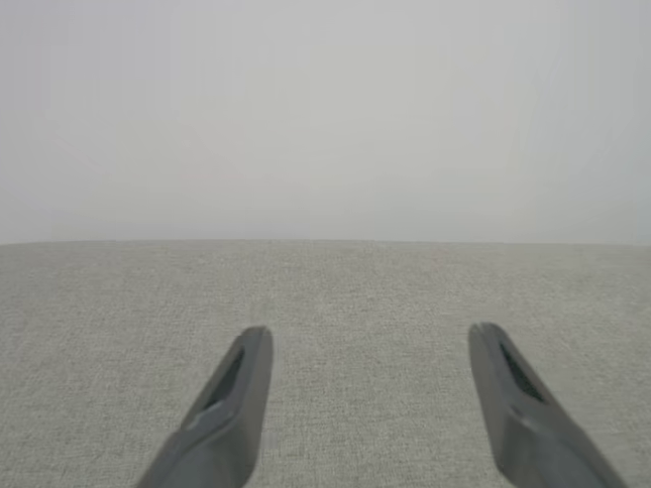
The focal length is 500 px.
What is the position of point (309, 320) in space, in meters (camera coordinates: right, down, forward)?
(-0.010, 0.052, 0.335)

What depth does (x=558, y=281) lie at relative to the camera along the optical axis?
37.9 cm

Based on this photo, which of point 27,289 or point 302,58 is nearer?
point 27,289

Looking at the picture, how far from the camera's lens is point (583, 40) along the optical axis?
558 millimetres

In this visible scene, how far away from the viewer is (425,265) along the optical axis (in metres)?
0.405

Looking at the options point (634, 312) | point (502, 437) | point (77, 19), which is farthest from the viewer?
point (77, 19)

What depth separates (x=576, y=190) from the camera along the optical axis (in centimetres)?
65.1

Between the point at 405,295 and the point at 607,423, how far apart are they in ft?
0.521

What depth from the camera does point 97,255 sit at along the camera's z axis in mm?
440

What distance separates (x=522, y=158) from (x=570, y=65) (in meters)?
0.124

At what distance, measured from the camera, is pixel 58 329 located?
33.9cm

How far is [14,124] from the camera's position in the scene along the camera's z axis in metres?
0.567

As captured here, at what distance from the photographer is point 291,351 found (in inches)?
12.03

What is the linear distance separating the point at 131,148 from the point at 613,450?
0.556m

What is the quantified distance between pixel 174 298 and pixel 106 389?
0.095 meters

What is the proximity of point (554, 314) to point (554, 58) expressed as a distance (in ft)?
1.226

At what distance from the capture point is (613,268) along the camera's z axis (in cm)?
40.6

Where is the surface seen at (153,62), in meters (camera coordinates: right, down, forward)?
(-0.182, -0.196, 0.546)

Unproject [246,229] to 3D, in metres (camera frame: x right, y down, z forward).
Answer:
(-0.100, -0.020, 0.641)

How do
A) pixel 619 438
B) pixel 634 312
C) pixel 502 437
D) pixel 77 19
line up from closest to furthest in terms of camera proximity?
pixel 502 437, pixel 619 438, pixel 634 312, pixel 77 19

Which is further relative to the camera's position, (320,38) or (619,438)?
(320,38)

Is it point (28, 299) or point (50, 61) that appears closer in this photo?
point (28, 299)

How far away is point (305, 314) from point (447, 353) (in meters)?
0.102
